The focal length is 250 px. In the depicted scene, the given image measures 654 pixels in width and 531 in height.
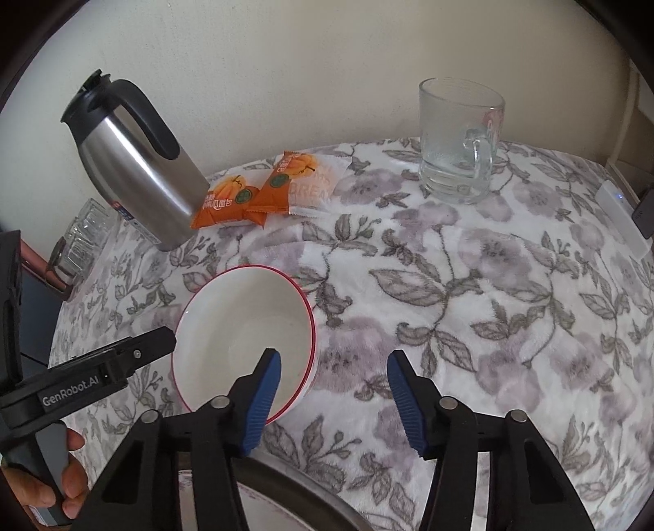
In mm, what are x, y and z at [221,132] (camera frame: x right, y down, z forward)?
(-180, -255, 324)

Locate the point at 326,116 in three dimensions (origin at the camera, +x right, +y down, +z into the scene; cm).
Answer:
(-0.7, -25.4, 30.9)

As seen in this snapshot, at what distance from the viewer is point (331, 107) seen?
295 millimetres

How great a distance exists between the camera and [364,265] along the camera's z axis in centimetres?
21.5

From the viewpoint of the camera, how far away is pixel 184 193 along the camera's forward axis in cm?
27.3

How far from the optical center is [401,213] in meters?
0.237

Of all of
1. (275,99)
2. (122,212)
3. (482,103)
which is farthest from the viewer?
(275,99)

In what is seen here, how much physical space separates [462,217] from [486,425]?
21.0cm

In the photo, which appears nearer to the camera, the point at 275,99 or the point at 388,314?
the point at 388,314

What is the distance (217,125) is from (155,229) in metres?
0.196

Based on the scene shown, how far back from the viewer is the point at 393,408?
16.6 centimetres

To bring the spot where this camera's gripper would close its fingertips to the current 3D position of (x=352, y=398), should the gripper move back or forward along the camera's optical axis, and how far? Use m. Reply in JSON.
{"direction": "forward", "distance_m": 0.047}

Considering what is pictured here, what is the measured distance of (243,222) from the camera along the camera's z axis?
0.910 feet

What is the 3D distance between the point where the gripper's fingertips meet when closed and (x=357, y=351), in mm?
66

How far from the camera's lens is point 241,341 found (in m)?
0.217

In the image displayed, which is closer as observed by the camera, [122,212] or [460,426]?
[460,426]

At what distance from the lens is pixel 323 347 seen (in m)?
0.198

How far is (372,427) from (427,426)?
0.371 ft

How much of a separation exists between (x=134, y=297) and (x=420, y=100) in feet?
1.395

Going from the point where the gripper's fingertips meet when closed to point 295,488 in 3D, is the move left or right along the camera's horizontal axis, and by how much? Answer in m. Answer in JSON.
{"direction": "left", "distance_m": 0.021}

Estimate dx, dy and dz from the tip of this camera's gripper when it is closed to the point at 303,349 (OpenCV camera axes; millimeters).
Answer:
(-24, 13, 71)

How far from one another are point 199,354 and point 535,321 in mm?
272

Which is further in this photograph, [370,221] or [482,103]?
[370,221]

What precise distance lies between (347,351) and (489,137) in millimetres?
216

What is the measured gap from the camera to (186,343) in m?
0.170

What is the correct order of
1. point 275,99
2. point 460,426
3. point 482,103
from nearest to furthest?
point 460,426
point 482,103
point 275,99

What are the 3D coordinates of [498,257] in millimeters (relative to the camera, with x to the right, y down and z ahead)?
(151, -28, 191)
